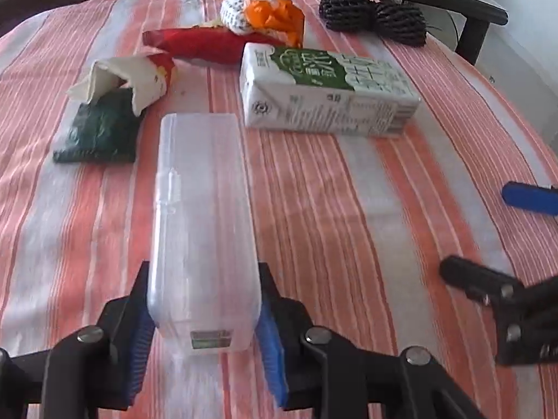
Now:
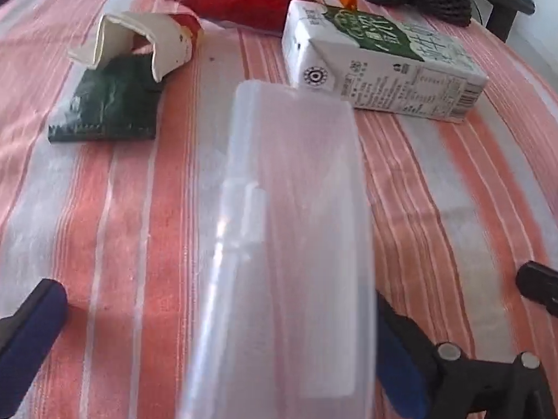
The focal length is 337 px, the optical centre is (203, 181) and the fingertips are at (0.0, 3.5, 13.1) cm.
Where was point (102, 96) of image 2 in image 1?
[95, 127]
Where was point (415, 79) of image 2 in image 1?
[348, 106]
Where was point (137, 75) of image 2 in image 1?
[122, 110]
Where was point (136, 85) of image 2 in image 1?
[121, 118]
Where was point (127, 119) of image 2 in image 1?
[114, 146]
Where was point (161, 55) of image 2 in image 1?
[139, 94]
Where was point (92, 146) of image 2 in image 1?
[87, 166]
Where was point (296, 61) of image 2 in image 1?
[246, 96]
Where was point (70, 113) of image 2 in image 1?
[70, 141]
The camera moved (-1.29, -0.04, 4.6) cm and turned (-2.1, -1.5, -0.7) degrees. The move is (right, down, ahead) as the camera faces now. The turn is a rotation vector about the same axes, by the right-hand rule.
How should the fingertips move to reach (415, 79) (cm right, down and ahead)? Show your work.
In image 1: (348, 106)
Lens distortion: too large to triangulate
Depth ≈ 14.3 cm
Right of the camera ≈ 10.9 cm
Down from the camera ≈ -5.2 cm
From the fingertips = (right, down, depth) - fingertips = (10.9, -5.2, 14.3) - (0.0, 3.5, 13.1) = (10.9, -8.7, 1.2) cm
Would the fingertips close on that exact spot? no
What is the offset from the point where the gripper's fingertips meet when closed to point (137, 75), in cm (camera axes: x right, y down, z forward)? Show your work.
In image 1: (122, 110)
Lens distortion: small
Corrected for the turn = (122, 110) rotated by (2.1, 1.5, 0.7) degrees = (132, 97)
Shift in y = 97 - 75 = 22 px
Pixels from centre = 97 - 181 = -84 px
Depth = (focal length * move down - pixels from centre * move ahead) / shift = (337 * (-0.04) - (-84) * 4.6) / 22 = (-13.48 - (-386.4)) / 22 = 372.92 / 22 = 17.0 cm
Right of the camera ≈ -3.4 cm
Down from the camera ≈ -5.6 cm
From the fingertips = (right, down, depth) - fingertips = (-3.4, -5.6, 17.0) - (0.0, 3.5, 13.1) = (-3.4, -9.1, 3.9) cm
Would the fingertips close on that exact spot? no
